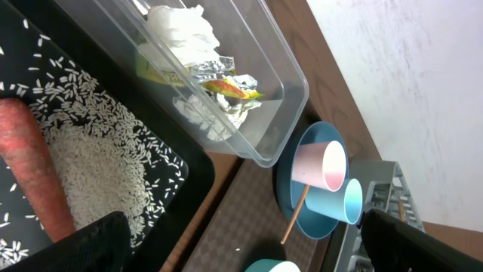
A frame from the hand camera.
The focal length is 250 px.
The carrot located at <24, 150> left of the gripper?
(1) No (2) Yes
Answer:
2
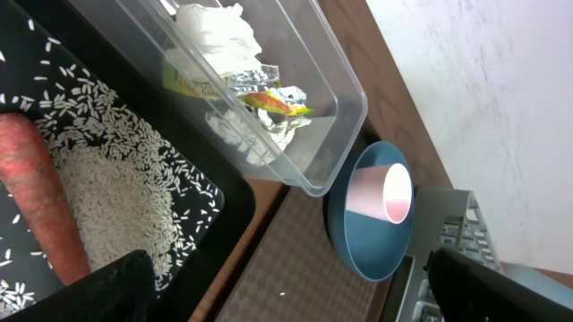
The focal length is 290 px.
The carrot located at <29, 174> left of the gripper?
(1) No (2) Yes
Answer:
2
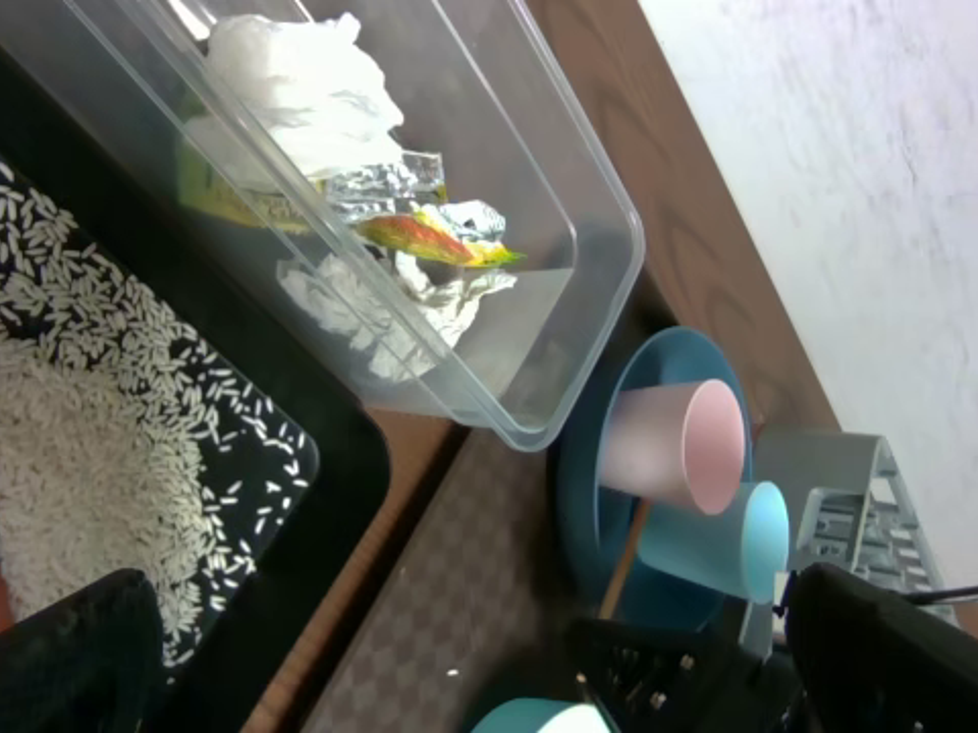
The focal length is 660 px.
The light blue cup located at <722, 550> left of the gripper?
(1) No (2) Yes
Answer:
1
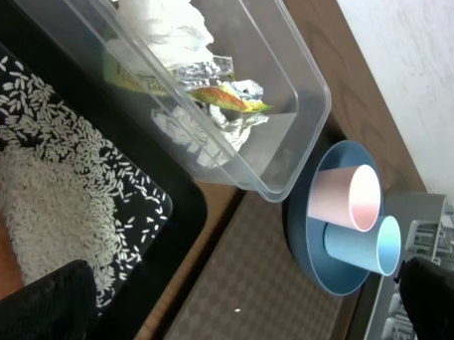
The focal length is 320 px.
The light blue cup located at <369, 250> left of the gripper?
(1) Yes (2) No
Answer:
2
